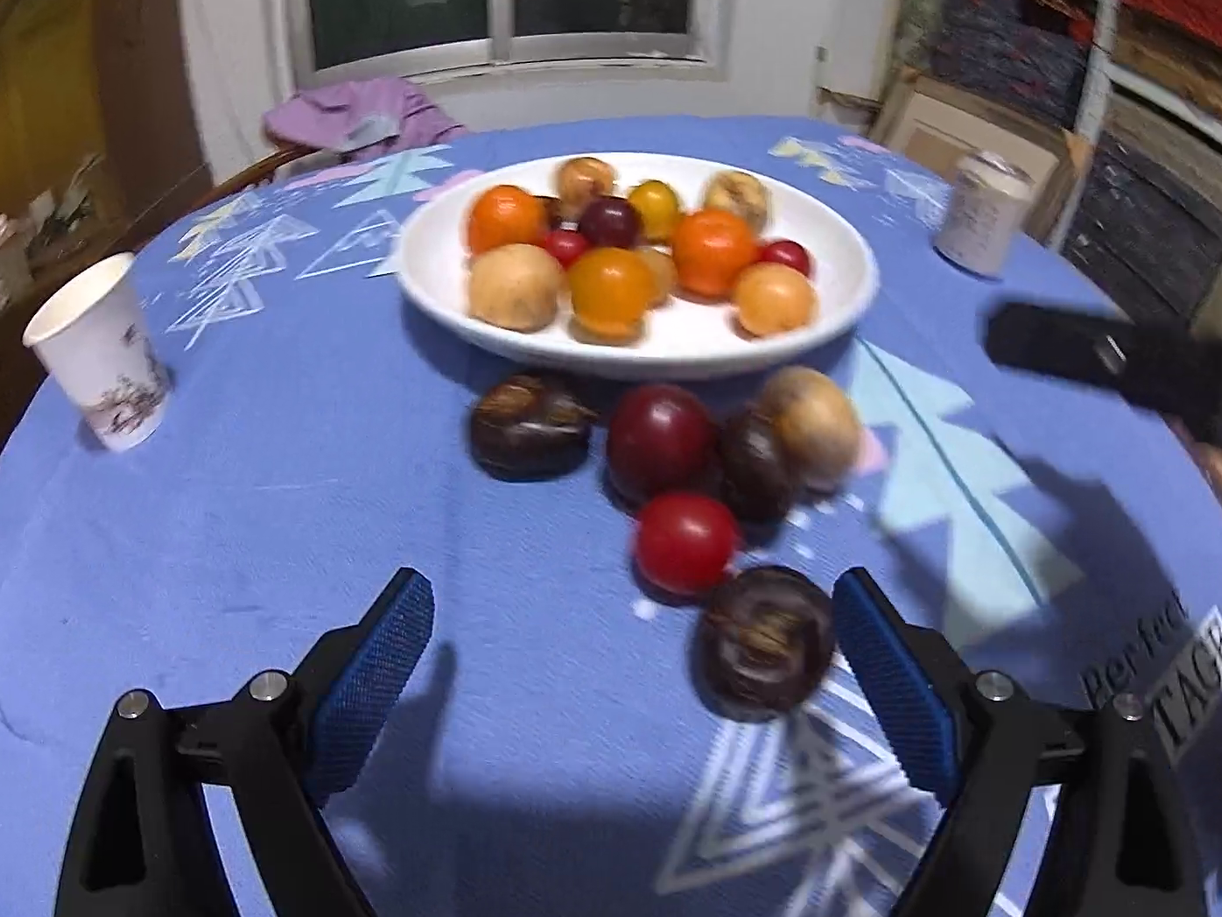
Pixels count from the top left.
In this photo, of the tan fruit at (811, 424) and the drink can, the more distant one is the drink can.
From the camera's viewpoint, the closer of the white plate and the dark red plum is the dark red plum.
The dark brown fruit at (530, 428) measures 0.043 metres across.
The real width of the red tomato is roughly 0.030 metres.
